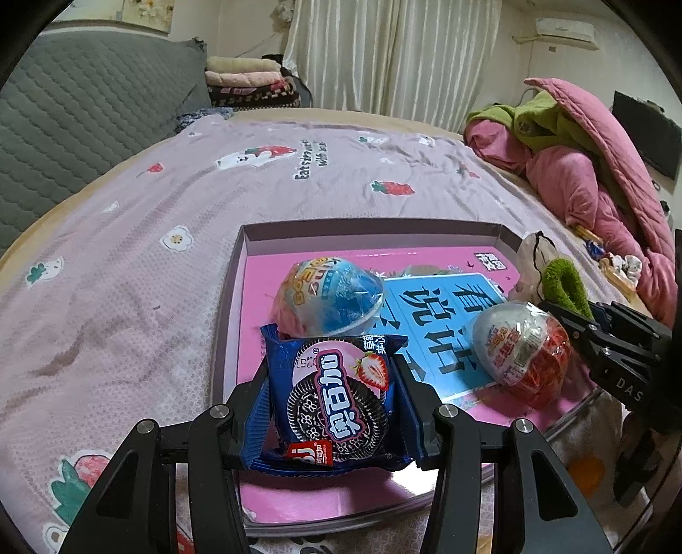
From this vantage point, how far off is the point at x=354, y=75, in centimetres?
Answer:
About 189.5 centimetres.
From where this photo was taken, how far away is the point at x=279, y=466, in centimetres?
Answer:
About 8.4 centimetres.
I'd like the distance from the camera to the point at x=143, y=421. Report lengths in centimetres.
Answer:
About 6.1 centimetres.
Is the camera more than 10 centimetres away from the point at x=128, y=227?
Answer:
Yes.
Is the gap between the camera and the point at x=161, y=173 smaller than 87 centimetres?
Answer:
Yes.
